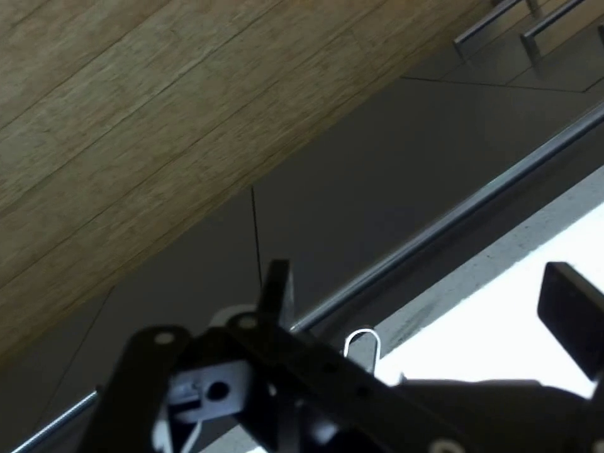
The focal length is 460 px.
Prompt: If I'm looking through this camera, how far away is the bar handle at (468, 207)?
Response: 37.0 cm.

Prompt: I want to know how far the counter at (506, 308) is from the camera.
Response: 32.0 cm.

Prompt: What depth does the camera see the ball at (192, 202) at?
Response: I can't spot any ball.

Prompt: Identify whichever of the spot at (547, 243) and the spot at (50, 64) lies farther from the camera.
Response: The spot at (50, 64).

